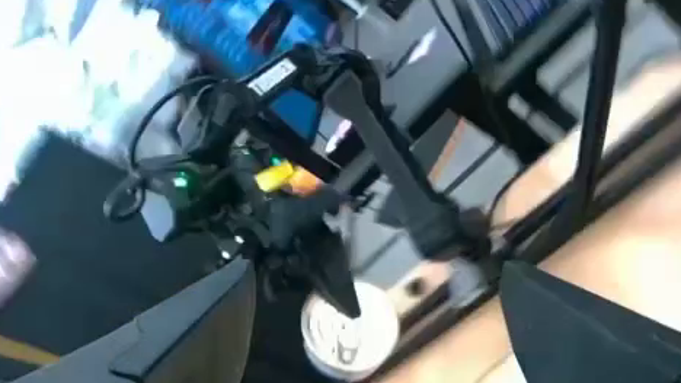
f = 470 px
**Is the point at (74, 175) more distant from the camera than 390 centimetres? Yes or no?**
No

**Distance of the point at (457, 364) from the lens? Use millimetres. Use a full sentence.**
From where the picture was taken, the point at (457, 364) is about 677 millimetres away.

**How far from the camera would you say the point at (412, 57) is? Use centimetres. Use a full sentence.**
In this image, the depth of the point at (412, 57) is roughly 113.5 centimetres.

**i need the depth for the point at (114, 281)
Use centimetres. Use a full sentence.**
The distance from the camera to the point at (114, 281) is 158.1 centimetres.

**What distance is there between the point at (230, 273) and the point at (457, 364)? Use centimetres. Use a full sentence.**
From the point at (230, 273) to the point at (457, 364) it is 65.6 centimetres.

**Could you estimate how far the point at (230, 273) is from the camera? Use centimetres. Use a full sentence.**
The point at (230, 273) has a depth from the camera of 9.6 centimetres.

